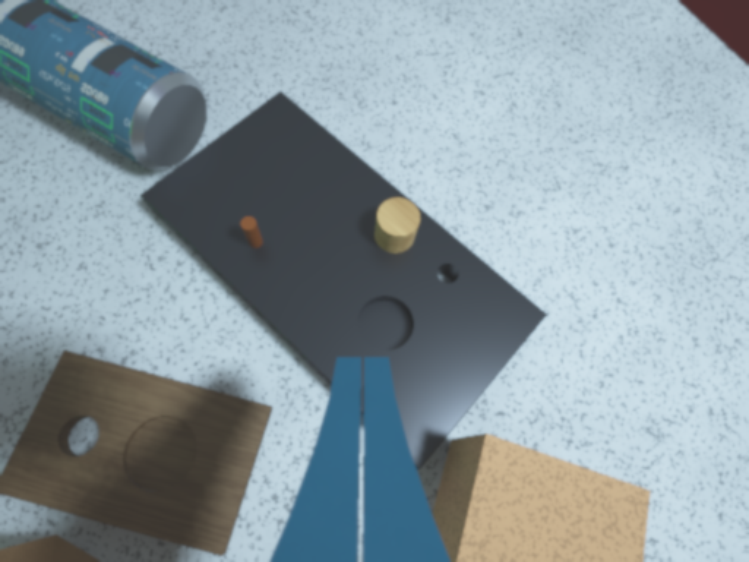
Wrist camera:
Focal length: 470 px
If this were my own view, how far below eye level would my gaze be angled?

69 degrees.

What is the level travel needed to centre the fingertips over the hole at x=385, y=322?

4.5 centimetres.

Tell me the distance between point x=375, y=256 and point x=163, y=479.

13.9 centimetres.

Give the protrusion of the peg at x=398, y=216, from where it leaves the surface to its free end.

2.0 centimetres.

